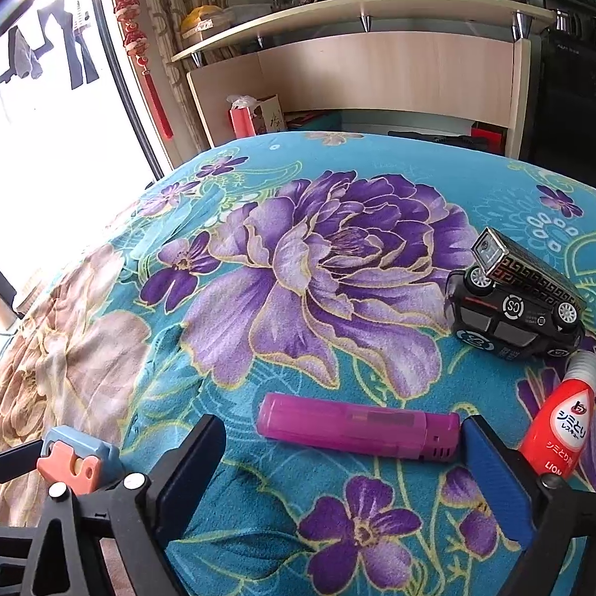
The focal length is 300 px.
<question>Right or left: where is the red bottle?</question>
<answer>Right</answer>
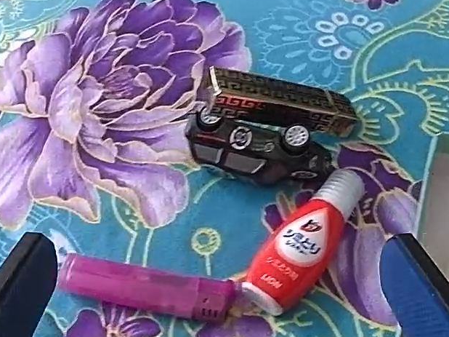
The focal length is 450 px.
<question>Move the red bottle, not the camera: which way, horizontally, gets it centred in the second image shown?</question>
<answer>Left</answer>
